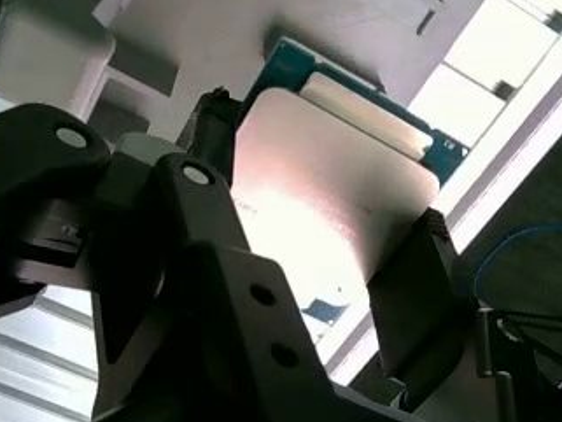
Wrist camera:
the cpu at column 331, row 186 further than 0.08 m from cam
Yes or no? Yes
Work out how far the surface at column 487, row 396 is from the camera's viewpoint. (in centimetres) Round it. 10 cm
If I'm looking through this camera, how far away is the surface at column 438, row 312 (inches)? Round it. 5 in
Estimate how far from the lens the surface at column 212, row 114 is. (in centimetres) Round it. 16 cm
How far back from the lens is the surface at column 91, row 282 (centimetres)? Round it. 11 cm
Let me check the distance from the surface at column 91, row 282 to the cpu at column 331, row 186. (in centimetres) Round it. 6 cm
